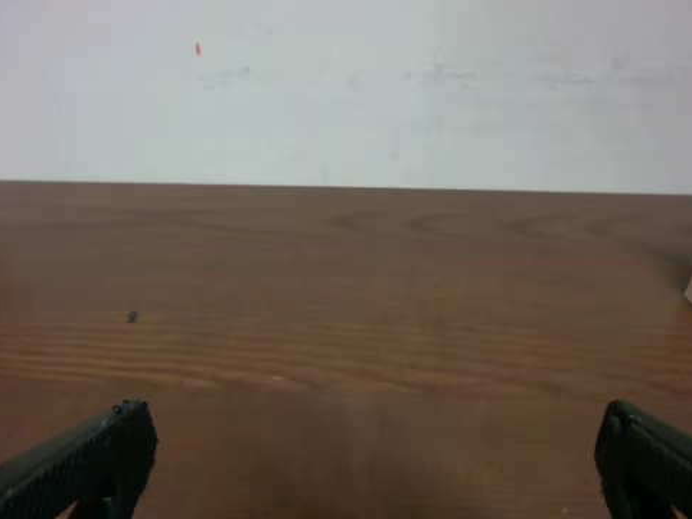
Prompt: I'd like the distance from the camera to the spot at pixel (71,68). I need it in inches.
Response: It's about 22.1 in away.

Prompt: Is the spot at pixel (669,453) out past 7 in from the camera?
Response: No.

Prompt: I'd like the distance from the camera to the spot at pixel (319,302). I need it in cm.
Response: Depth: 40.5 cm.

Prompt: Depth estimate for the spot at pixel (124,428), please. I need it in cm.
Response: Its depth is about 8.9 cm.

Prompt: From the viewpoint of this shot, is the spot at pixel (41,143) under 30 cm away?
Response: No.

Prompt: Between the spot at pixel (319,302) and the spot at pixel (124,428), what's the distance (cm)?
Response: Estimated: 31.7 cm.

